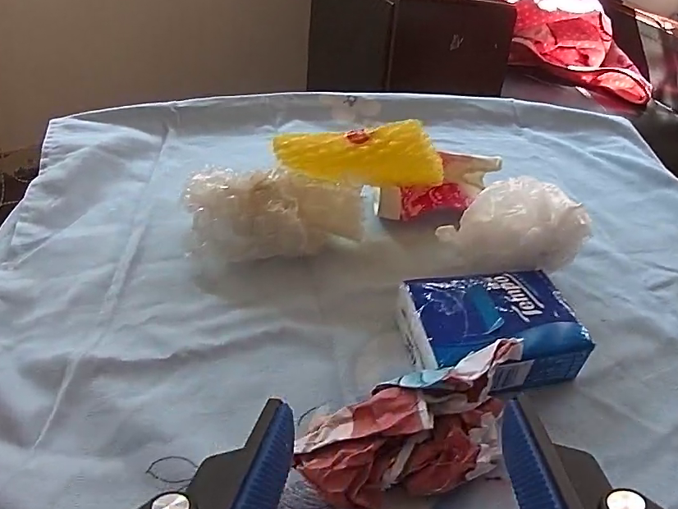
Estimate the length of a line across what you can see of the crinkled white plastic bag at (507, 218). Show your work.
True size: about 5.2 cm
Edges: (483, 190), (551, 269)
Size in the image = sqrt((551 - 483)^2 + (269 - 190)^2) = 104 px
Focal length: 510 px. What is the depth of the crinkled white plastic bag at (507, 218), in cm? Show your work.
Distance = focal length * true size / size in the image = 510 * 5.2 / 104 = 25.5 cm
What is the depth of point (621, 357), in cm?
23.6
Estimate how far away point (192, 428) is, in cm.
17.8
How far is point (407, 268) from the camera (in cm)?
26.9
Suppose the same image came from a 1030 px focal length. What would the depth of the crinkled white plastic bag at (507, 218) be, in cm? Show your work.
Distance = focal length * true size / size in the image = 1030 * 5.2 / 104 = 51.5 cm
